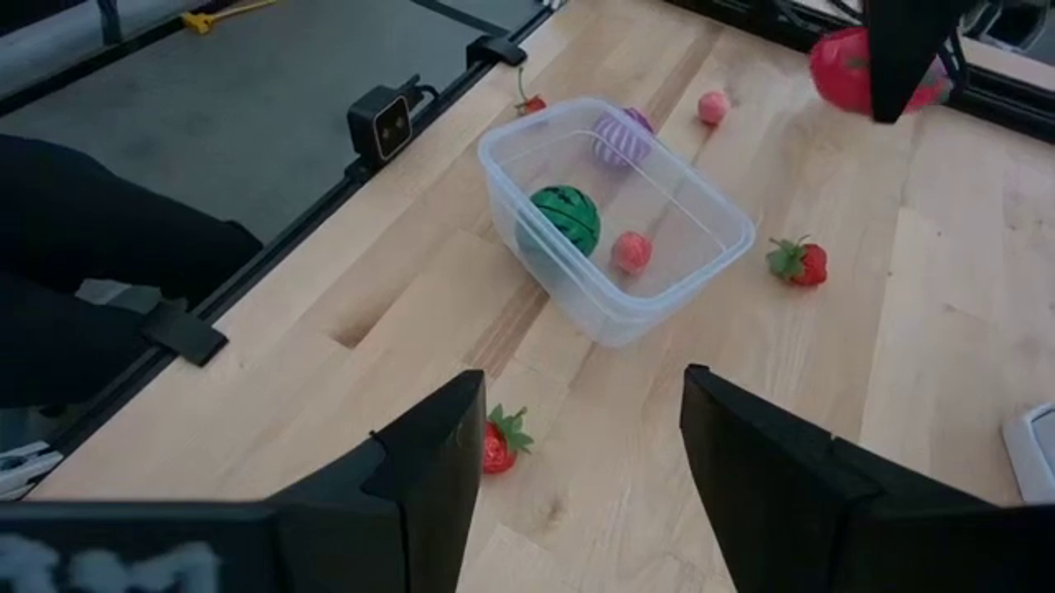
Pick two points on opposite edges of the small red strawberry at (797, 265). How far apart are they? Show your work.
Physical span ~ 3.4 cm
Edges: (797, 241), (797, 284)
Span in pixels = 284 - 241 = 43 px
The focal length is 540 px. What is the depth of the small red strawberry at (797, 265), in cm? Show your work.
Distance = focal length * physical span / span in pixels = 540 * 3.4 / 43 = 42.7 cm
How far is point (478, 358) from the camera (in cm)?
35.8
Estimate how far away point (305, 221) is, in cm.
40.9
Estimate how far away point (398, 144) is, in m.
0.45
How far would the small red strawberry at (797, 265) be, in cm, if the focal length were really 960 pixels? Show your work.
Distance = focal length * physical span / span in pixels = 960 * 3.4 / 43 = 75.9 cm
